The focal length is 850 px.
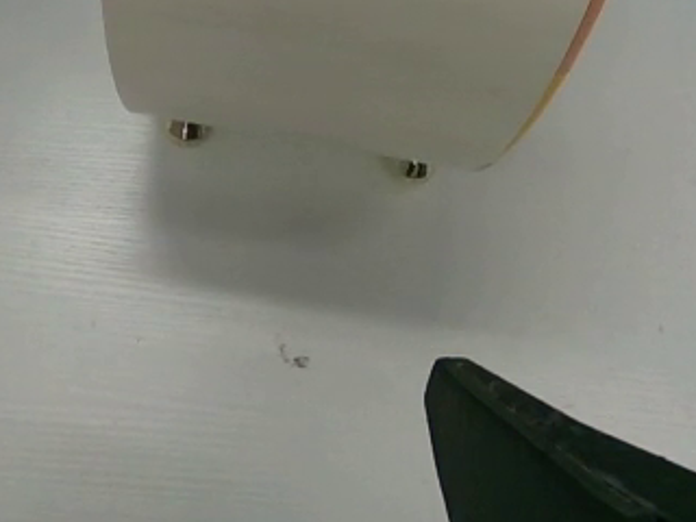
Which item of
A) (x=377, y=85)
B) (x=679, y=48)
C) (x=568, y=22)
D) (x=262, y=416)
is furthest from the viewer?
(x=679, y=48)

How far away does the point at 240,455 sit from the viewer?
419mm

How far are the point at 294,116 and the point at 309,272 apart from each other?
0.136 meters

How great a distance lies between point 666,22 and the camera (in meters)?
0.535

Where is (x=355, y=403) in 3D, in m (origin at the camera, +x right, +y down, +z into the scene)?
(0.003, 0.072, 0.437)

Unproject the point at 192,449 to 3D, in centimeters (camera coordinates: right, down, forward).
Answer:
(-7.7, 9.4, 41.5)

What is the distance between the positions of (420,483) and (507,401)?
1.058 ft

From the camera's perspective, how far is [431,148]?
0.354 meters

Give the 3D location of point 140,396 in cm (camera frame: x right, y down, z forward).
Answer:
(-10.5, 6.9, 41.8)

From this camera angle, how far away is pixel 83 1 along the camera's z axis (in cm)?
47.5

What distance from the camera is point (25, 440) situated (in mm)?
401

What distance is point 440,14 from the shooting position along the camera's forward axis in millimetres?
283

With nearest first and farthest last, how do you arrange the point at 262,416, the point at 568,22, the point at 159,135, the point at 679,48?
the point at 568,22 → the point at 262,416 → the point at 159,135 → the point at 679,48

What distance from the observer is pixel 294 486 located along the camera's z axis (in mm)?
420

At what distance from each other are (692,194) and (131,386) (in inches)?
12.82

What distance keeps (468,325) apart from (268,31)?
224 mm

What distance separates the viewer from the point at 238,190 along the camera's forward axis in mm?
459

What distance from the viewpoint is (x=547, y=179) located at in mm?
493

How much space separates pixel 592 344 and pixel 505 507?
14.47 inches

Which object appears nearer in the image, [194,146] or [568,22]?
[568,22]

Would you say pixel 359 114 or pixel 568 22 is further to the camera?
pixel 359 114

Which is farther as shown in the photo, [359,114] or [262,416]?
[262,416]

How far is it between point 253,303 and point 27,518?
0.155 meters
